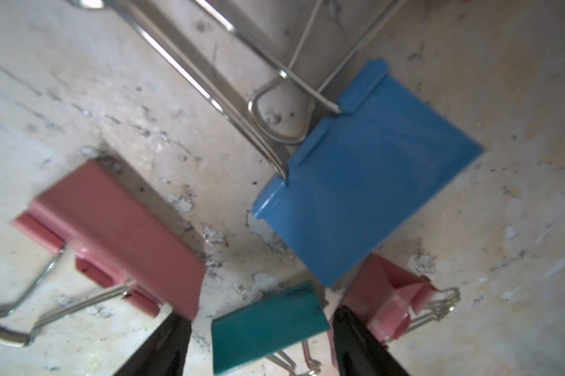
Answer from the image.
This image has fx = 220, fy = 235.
In the plane perpendicular to the gripper's axis, the tool must move to align with the teal binder clip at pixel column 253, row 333 by 0.005 m to the left and 0.001 m down.
